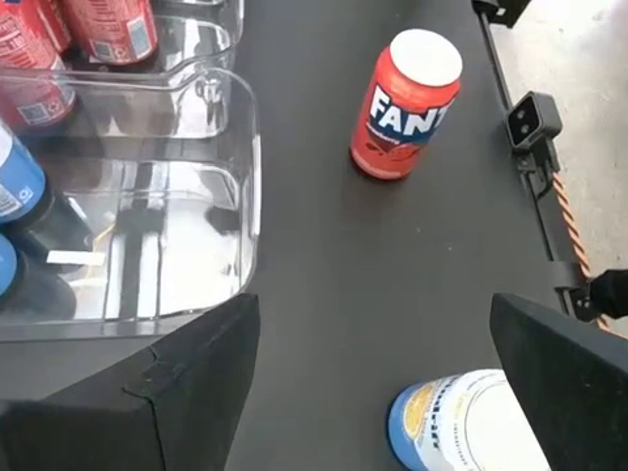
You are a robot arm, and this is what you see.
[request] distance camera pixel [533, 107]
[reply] 411 mm.
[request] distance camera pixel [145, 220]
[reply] 353 mm.
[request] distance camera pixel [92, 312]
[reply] 320 mm.
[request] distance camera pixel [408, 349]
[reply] 338 mm.
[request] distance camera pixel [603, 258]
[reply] 1423 mm.
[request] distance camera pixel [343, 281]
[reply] 355 mm.
